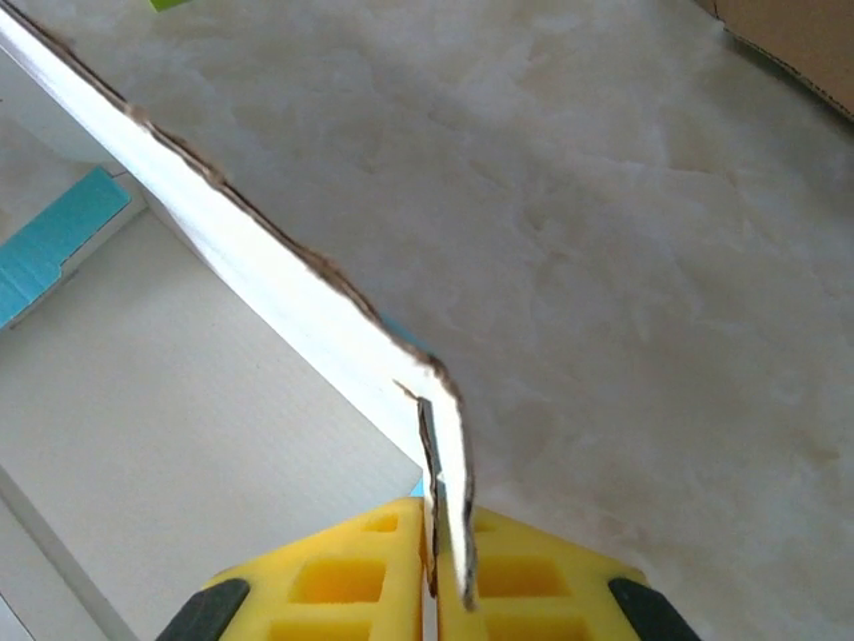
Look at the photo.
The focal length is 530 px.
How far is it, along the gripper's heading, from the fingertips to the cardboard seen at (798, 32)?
0.223 m forward.

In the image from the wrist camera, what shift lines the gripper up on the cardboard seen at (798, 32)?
Just 0.183 m right and 0.091 m up.

